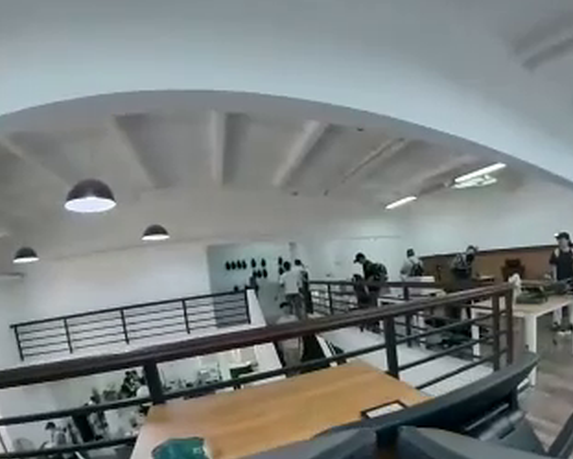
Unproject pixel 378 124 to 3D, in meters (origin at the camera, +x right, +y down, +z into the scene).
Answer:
(0.551, -0.701, 1.755)

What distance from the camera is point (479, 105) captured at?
6.586 ft

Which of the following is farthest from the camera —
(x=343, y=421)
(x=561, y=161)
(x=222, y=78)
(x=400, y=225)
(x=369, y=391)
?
(x=400, y=225)

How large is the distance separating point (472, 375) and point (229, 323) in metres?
4.441

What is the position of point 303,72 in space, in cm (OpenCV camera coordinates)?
(5.0, -89.5, 160.1)

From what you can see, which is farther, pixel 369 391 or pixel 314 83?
pixel 314 83

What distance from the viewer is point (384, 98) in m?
1.709

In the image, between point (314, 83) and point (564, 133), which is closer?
point (314, 83)

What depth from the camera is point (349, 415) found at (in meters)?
0.754

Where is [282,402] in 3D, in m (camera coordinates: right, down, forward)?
(-0.051, 0.655, 0.963)

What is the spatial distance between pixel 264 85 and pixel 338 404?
1.551 meters

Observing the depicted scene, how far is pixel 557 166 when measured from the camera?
2162 millimetres

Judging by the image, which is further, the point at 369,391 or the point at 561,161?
the point at 561,161

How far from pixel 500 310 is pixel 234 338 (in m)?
2.161

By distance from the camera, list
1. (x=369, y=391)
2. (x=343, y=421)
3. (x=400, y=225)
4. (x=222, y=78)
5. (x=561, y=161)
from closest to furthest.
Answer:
(x=343, y=421) → (x=369, y=391) → (x=222, y=78) → (x=561, y=161) → (x=400, y=225)

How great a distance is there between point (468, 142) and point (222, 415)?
7.700 feet

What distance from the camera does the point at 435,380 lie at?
1.632 meters

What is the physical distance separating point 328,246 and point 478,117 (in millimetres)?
3940

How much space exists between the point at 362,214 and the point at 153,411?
505.6cm

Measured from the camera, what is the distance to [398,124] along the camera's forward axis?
1.739m

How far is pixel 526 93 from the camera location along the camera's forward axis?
235.5 centimetres

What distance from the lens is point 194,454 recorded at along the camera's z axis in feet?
1.931

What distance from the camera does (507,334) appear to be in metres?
1.769
